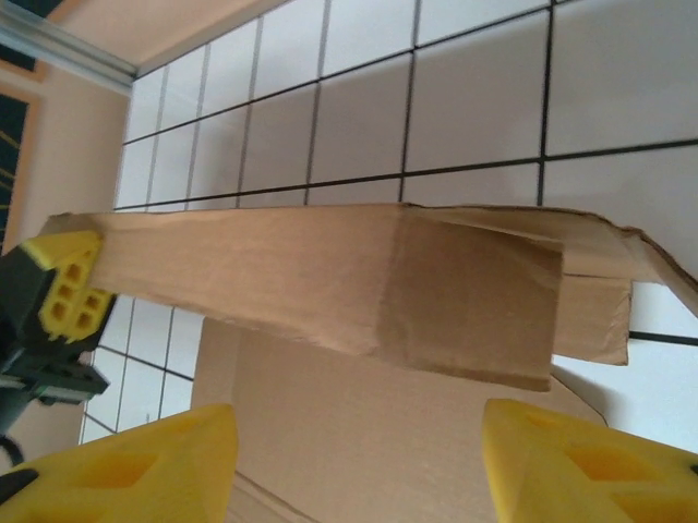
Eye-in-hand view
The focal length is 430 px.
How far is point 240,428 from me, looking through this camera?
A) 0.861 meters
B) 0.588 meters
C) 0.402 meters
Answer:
C
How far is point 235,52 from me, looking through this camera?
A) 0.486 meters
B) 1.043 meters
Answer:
A
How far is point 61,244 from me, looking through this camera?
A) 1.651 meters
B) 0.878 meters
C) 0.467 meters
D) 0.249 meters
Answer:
D
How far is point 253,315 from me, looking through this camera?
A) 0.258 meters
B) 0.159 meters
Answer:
B
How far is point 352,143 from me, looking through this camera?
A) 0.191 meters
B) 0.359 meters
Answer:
B
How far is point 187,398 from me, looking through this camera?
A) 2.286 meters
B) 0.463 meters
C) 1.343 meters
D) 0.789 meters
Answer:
B
